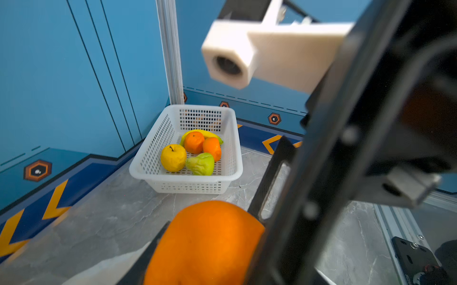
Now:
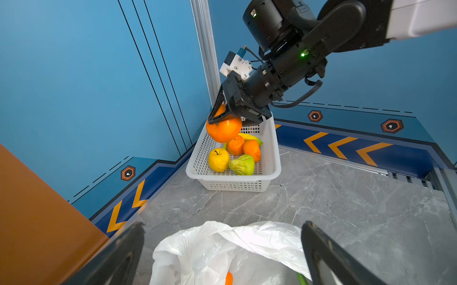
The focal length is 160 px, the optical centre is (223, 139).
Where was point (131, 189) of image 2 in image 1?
[43, 193]
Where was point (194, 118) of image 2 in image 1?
[146, 109]
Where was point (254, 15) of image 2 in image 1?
moved
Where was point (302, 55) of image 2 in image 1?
moved
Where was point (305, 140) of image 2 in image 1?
[263, 142]
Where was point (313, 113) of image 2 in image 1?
[272, 116]
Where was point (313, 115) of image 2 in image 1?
[273, 117]
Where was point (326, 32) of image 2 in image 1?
moved
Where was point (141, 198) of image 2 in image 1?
[59, 205]
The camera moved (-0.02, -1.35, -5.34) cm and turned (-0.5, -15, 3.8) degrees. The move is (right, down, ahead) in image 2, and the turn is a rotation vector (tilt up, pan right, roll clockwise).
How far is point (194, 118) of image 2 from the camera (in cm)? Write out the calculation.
Same point in image 1: (146, 109)
Lens distortion: small
With the camera's turn undone = (146, 109) rotated by (0.5, 15, -3.8) degrees = (191, 114)
Shift in y = 114 - 118 = -4 px, too small to triangulate
Depth: about 68.3 cm
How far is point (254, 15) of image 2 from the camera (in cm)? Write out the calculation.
Same point in image 1: it moved, so can't triangulate
Depth: about 22.4 cm
